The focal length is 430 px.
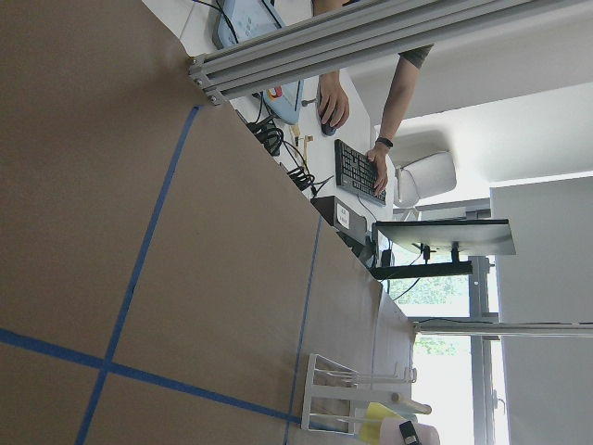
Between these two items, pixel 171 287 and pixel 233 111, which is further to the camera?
pixel 233 111

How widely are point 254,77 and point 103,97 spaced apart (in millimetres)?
190

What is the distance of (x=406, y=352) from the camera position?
54.70 inches

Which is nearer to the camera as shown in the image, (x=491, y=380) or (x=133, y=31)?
(x=133, y=31)

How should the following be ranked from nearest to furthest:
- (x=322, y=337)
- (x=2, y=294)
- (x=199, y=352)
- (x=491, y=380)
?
(x=2, y=294) < (x=199, y=352) < (x=322, y=337) < (x=491, y=380)

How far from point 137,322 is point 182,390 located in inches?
4.42

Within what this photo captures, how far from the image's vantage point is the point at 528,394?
2232mm

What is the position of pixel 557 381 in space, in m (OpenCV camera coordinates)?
(1.329, 0.799, 2.189)

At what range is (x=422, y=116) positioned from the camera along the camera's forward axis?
233.5 cm

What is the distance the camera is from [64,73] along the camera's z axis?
0.419 metres

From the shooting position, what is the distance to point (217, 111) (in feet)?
2.047

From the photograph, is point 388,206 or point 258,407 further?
point 388,206

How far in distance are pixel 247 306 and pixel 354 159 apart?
0.833m

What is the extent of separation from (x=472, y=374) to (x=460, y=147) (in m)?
1.351

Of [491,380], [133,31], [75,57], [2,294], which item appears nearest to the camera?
[2,294]

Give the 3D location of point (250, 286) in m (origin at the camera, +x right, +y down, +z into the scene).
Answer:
(-0.071, 0.094, 0.664)

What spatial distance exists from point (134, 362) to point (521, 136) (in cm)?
244.3

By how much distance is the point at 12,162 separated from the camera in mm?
369

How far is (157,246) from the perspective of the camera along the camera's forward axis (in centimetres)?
50.6

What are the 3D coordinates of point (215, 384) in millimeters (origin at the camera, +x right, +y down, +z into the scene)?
(-108, 212, 572)

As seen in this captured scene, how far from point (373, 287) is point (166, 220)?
762mm

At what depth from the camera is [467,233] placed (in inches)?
42.71

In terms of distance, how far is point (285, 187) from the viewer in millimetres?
788
